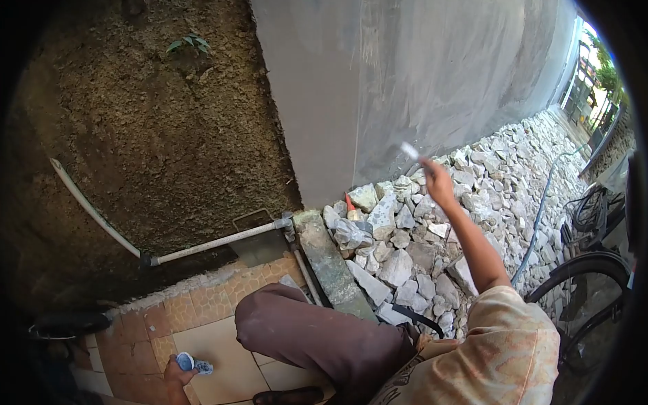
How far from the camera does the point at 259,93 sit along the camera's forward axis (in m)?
0.363

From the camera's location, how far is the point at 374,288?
0.624 meters

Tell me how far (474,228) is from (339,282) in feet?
1.437

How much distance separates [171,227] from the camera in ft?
1.678

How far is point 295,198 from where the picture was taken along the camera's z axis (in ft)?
2.241

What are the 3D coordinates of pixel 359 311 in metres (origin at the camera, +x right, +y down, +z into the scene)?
(0.114, 0.342, 0.600)

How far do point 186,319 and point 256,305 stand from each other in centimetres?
77.9

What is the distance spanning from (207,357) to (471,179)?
1500 millimetres

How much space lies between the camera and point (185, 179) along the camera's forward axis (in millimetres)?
426

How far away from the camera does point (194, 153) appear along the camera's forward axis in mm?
388

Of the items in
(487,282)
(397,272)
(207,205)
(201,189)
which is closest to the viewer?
(487,282)

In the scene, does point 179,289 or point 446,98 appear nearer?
point 446,98

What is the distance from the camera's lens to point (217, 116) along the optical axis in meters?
0.351

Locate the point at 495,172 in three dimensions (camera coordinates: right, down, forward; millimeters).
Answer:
(986, -175, 907)

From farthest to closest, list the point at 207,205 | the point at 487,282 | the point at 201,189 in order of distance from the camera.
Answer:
the point at 207,205
the point at 201,189
the point at 487,282

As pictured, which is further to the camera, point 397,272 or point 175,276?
point 175,276

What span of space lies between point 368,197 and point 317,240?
0.248 m

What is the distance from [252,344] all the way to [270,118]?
0.436 m

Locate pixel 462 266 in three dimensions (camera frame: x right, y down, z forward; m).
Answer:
(0.481, 0.221, 0.597)

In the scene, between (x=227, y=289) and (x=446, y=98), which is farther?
(x=227, y=289)

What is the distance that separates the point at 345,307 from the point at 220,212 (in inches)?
19.05

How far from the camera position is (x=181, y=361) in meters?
0.445

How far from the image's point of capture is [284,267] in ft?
2.877
